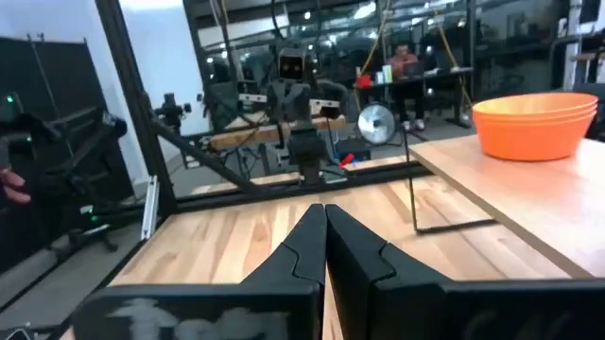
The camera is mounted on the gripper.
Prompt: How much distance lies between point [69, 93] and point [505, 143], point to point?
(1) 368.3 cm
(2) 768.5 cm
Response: 1

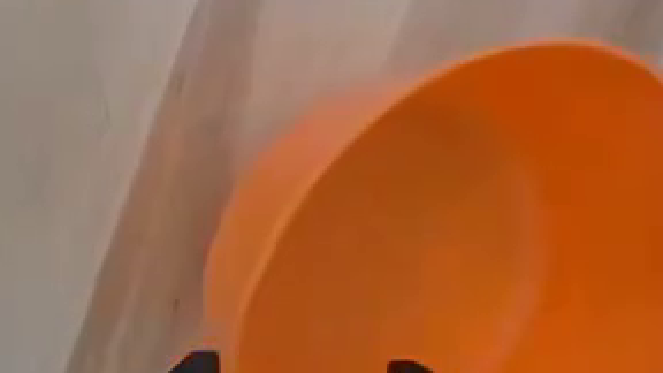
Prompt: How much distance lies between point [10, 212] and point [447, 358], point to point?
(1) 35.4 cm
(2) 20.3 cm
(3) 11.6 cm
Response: 3

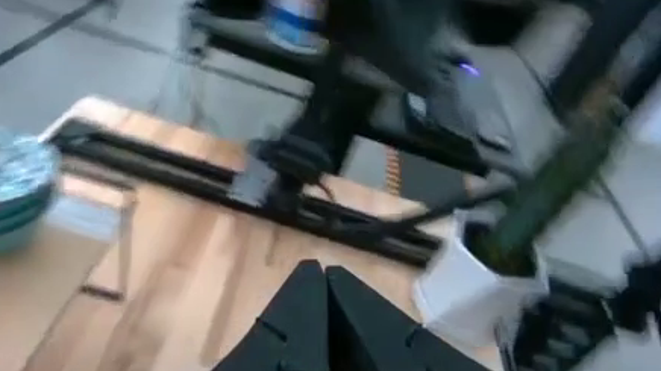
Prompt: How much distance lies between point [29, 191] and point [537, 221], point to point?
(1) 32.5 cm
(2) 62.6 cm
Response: 2

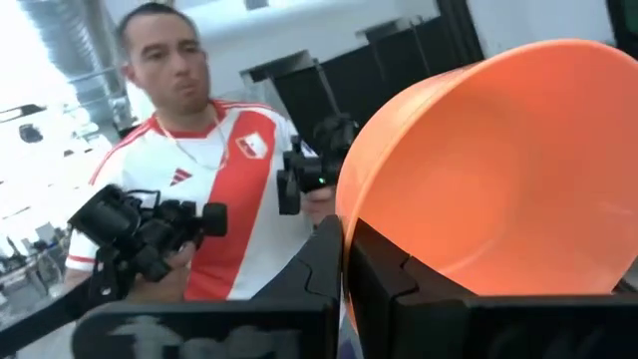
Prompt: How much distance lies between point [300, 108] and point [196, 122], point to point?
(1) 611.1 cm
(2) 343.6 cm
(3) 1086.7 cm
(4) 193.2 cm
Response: 4

